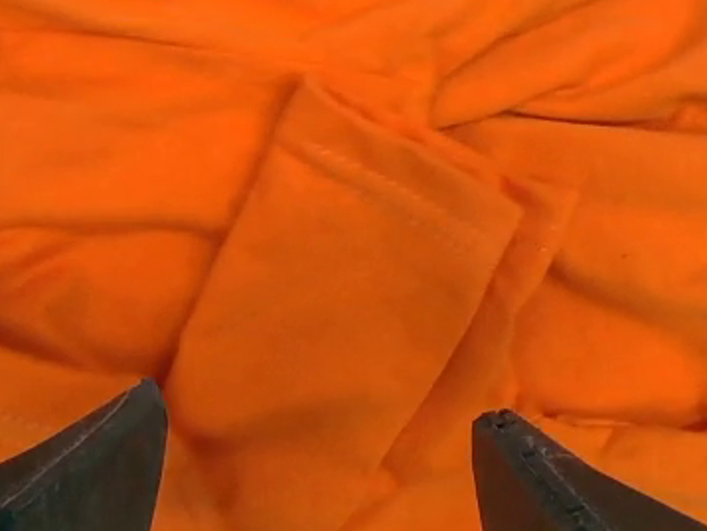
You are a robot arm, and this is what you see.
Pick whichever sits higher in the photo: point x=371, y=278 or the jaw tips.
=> In the photo, point x=371, y=278 appears higher than the jaw tips.
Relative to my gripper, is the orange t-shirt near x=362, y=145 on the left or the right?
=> Right, no doubt.
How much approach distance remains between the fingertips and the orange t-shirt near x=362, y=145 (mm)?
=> About 80 millimetres along the axis.
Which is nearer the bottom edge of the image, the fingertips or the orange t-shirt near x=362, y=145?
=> The fingertips are closer to the bottom edge than the orange t-shirt near x=362, y=145.
